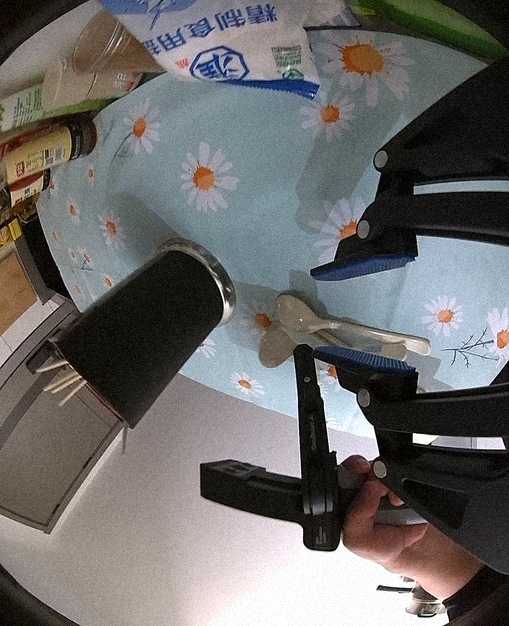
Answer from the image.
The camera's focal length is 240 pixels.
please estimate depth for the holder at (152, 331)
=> Around 18 cm
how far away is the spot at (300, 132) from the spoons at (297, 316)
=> Around 15 cm
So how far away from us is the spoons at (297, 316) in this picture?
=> Around 22 cm
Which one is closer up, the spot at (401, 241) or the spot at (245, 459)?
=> The spot at (401, 241)
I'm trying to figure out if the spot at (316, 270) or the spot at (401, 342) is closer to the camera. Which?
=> The spot at (316, 270)
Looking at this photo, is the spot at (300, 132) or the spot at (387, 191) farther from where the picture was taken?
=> The spot at (300, 132)
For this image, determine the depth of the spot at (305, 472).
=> Around 13 cm
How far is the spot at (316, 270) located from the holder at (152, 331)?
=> Around 13 cm
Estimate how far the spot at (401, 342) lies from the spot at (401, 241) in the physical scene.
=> Around 15 cm
